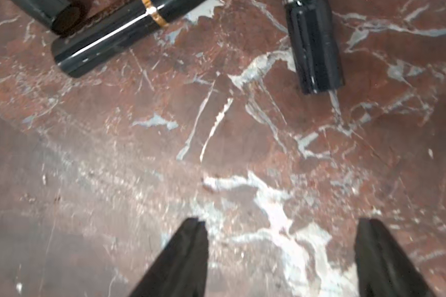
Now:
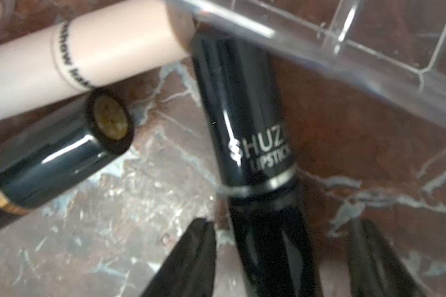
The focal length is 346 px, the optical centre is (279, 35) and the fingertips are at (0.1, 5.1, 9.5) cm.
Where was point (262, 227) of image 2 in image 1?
[308, 17]
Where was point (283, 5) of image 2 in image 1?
out of view
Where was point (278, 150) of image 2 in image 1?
out of view
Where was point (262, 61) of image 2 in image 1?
out of view
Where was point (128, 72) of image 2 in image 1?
out of view
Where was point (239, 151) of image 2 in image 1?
out of view
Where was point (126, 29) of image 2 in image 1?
out of view
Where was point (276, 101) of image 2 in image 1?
out of view
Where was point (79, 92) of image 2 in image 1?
out of view
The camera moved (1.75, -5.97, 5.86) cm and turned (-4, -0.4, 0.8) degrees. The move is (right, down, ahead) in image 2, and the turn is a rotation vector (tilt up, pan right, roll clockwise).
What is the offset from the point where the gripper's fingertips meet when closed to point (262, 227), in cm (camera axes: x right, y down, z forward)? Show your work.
In image 1: (308, 17)
Lens distortion: small
With the camera's turn undone = (308, 17) rotated by (4, 0.4, -0.8) degrees = (310, -8)
Disparity in y = -8 - 227 = -235 px
Pixels from centre = -8 - 35 = -43 px
Depth = (focal length * move down - pixels from centre * move ahead) / disparity = (346 * (-5.97) - (-43) * 5.86) / (-235) = (-2065.62 - (-251.98)) / (-235) = -1813.64 / (-235) = 7.7 cm
Right of the camera ≈ -0.4 cm
Down from the camera ≈ 4.0 cm
Offset = (right, down, depth) - fingertips = (-0.4, 4.0, 7.7) - (0.1, 5.1, 9.5) = (-0.5, -1.1, -1.8) cm
Would the fingertips close on that exact spot? maybe
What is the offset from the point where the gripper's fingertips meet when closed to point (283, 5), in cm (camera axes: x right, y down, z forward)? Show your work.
In image 1: out of view, so can't triangulate
Estimated depth ≈ 9.9 cm
Right of the camera = (x - centre x) * depth / focal length = (283 - 279) * 9.9 / 346 = 0.1 cm
Down from the camera = (y - centre y) * depth / focal length = (5 - 35) * 9.9 / 346 = -0.9 cm
Offset = (right, down, depth) - fingertips = (0.1, -0.9, 9.9) - (0.1, 5.1, 9.5) = (0.0, -6.0, 0.4) cm
Would the fingertips close on that exact spot? no
